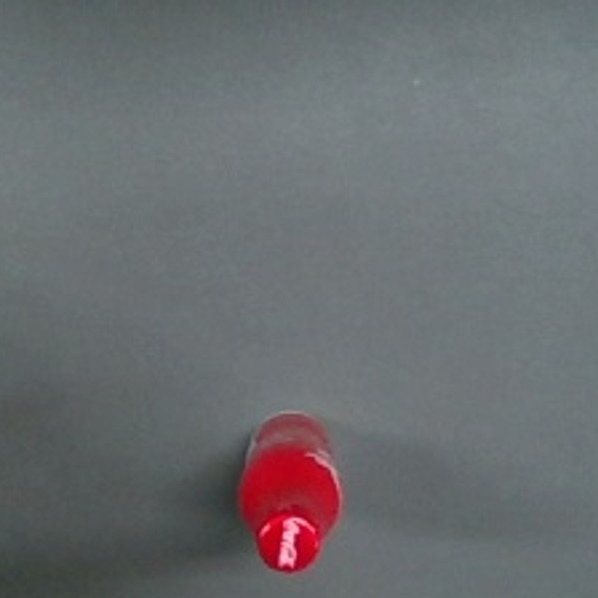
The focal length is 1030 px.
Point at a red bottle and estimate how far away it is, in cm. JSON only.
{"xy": [289, 487], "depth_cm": 48.0}
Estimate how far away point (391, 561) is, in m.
0.636
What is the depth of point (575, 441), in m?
0.620
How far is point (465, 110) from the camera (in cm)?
59.1
